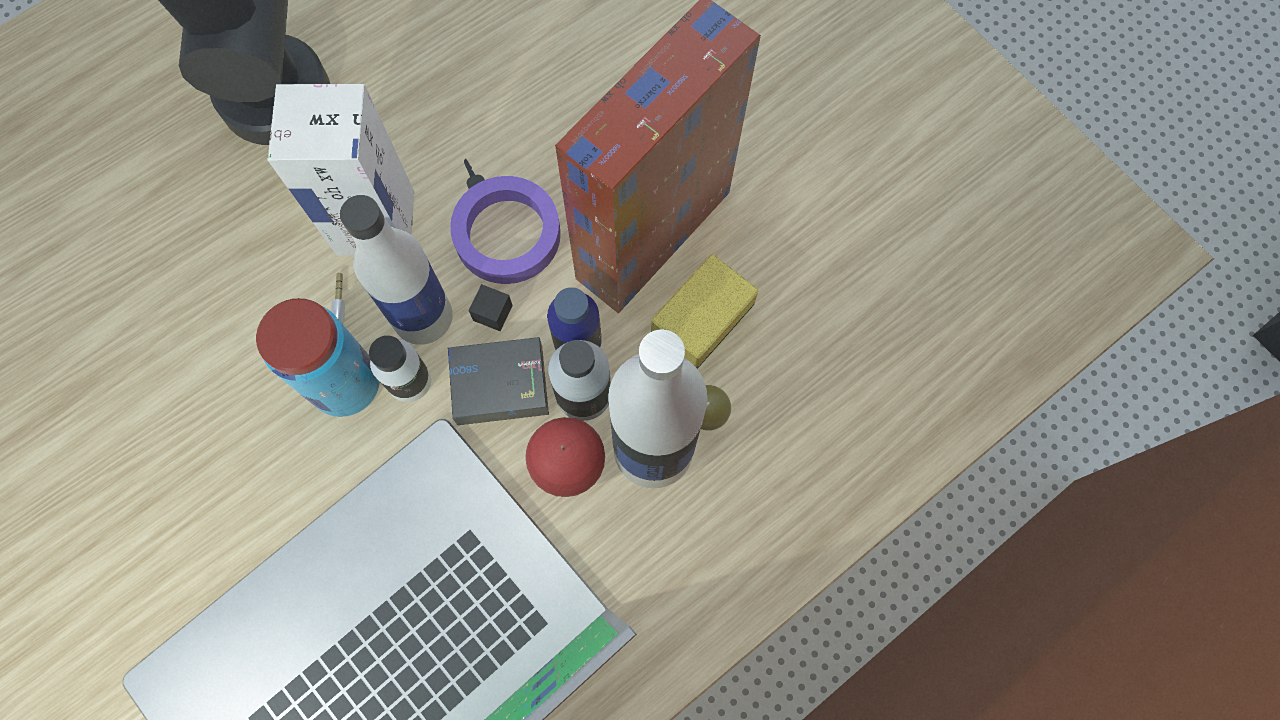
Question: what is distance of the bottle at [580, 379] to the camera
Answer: The bottle at [580, 379] sits about 84.3 centimetres away.

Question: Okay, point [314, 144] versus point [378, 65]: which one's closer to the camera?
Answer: Point [314, 144] is in front.

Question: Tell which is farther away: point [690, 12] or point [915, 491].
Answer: Point [915, 491], it's more distant.

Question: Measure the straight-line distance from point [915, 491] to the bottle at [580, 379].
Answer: 33.5 centimetres

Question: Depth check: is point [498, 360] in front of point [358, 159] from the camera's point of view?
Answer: nope

